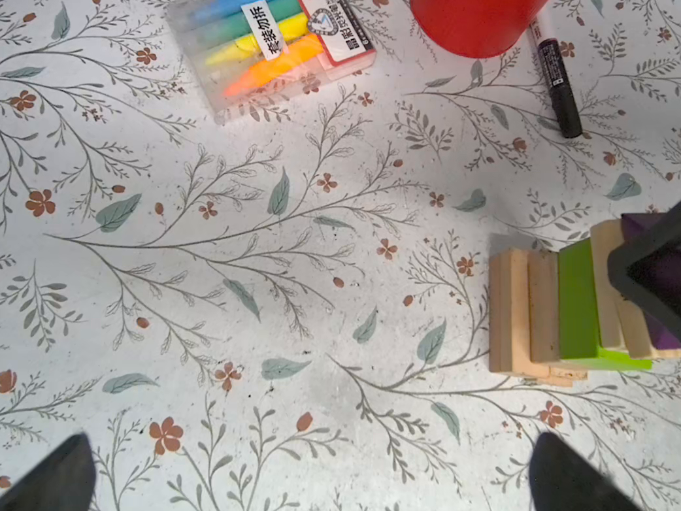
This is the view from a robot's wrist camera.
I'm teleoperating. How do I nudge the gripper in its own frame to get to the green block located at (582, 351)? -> 14.2 centimeters right, 7.6 centimeters down and 11.0 centimeters forward
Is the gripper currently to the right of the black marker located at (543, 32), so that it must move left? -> no
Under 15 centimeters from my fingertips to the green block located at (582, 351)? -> no
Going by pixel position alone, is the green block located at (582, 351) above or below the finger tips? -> above
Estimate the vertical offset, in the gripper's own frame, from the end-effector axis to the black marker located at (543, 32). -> 4.4 centimeters up
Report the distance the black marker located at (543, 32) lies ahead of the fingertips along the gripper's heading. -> about 34.0 centimeters
